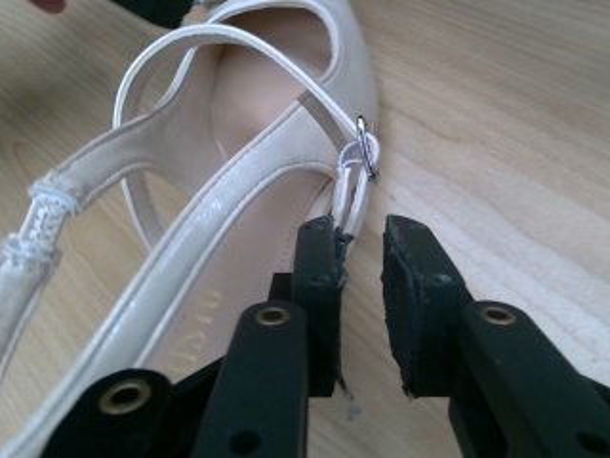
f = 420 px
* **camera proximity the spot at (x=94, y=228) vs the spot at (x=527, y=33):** The spot at (x=527, y=33)
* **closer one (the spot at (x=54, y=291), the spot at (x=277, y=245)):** The spot at (x=277, y=245)
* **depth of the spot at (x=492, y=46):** 17 cm
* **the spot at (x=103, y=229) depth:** 20 cm
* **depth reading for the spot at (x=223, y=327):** 17 cm
